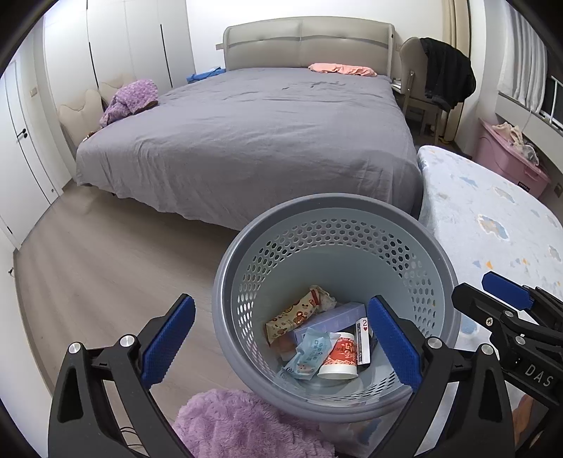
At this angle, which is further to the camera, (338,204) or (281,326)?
(281,326)

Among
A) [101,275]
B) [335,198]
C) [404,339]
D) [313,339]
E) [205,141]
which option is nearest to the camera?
[404,339]

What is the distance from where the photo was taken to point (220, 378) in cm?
52.7

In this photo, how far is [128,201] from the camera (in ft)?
3.702

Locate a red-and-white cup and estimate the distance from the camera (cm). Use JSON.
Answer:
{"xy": [339, 356], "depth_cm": 31.7}

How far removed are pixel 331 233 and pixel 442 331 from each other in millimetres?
210

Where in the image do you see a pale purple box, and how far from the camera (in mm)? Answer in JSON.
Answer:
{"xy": [330, 319], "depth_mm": 357}

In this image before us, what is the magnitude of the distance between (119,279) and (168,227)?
13.94 inches

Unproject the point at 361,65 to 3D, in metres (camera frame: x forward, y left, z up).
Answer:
(1.480, -0.762, 1.630)

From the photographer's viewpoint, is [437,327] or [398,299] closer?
[437,327]

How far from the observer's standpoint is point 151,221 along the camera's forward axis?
98.9 cm

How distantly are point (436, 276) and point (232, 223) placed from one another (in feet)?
1.587

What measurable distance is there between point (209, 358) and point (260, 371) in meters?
0.530

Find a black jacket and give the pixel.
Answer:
(443, 74)

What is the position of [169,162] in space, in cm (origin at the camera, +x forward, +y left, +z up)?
(52.1, 31.5, 20.6)

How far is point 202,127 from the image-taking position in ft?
1.623

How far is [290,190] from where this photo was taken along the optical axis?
423 mm

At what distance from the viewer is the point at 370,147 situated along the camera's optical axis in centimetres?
35.7

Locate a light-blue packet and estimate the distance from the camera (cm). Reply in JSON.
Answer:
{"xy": [309, 352], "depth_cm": 31.2}

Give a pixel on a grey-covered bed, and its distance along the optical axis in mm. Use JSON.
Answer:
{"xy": [264, 134], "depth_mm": 422}

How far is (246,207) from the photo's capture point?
1.660ft

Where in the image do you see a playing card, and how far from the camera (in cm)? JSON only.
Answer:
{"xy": [364, 338], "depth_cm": 34.3}

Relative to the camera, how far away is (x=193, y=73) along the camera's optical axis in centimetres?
217.7
